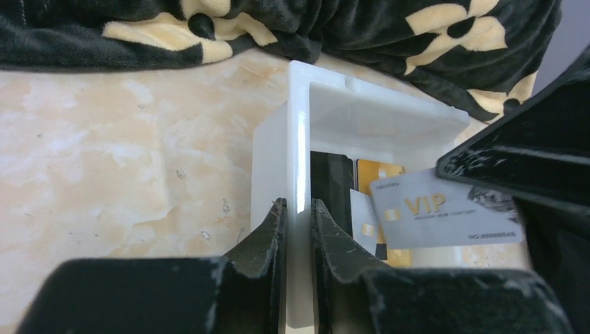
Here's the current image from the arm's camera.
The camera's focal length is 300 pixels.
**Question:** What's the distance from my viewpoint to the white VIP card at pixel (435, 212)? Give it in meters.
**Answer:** 0.195 meters

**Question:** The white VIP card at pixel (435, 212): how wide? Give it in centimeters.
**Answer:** 4.2 centimeters

